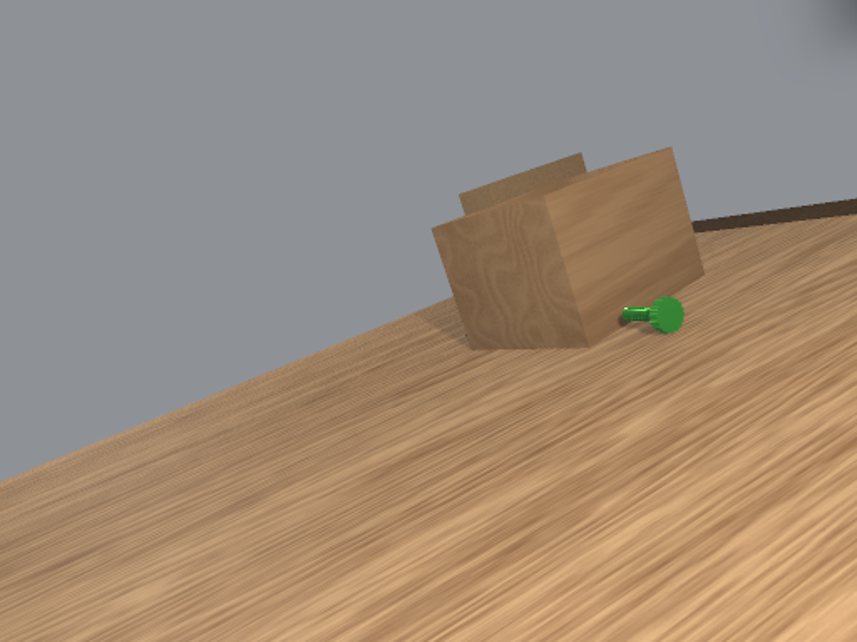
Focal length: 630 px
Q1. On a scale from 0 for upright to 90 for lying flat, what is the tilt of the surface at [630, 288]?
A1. 0°

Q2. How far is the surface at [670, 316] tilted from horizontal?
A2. 90°

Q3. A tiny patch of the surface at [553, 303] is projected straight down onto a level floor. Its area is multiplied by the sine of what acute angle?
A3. 0°

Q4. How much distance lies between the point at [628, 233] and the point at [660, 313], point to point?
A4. 11 centimeters

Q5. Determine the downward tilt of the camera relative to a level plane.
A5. 10°

